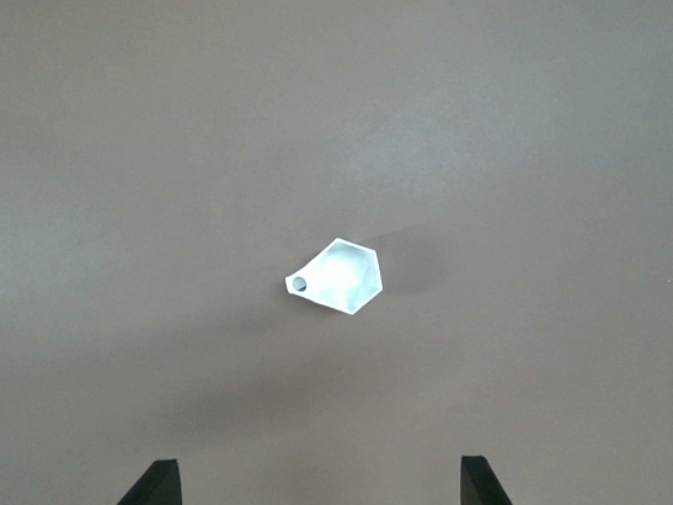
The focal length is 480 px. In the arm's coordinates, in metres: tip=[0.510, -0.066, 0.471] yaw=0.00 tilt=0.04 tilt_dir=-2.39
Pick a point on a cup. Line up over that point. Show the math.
Cup: at (338, 276)
Spot straight below the gripper: (350, 292)
Gap right in the picture ≈ -0.014 m
Gap up in the picture ≈ 0.019 m
Picture right, in the arm's axes = (cos(yaw), sin(yaw)) = (cos(0.00), sin(0.00)) = (1.000, 0.000)
Picture up, in the arm's axes = (-sin(yaw), cos(yaw)) = (0.000, 1.000)
Move = gap right × picture right + gap up × picture up = -0.014 × (1.000, 0.000) + 0.019 × (0.000, 1.000) = (-0.014, 0.019) m
New position = tip + move = (0.510, -0.066) + (-0.014, 0.019) = (0.496, -0.047) m
Distance to move = √((-0.014)² + 0.019²) = 0.024 m
Lined up before the move (within 0.02 m)? 0.024 ≥ 0.02, so no
